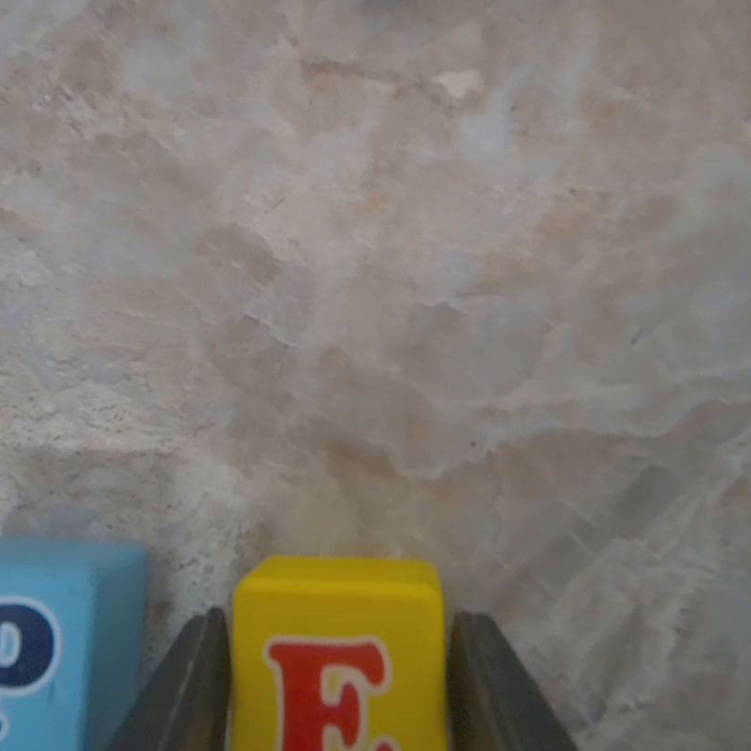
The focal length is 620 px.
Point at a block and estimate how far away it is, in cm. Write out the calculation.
Location: (337, 662)
Endpoints: (233, 683), (444, 683)
Size in the image = 444 - 233 = 211 px
True size ≈ 2.8 cm
Depth = focal length · true size / size in the image = 620 · 2.8 / 211 = 8.2 cm
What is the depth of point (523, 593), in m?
0.10
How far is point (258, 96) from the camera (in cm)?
12.4
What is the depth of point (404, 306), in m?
0.11
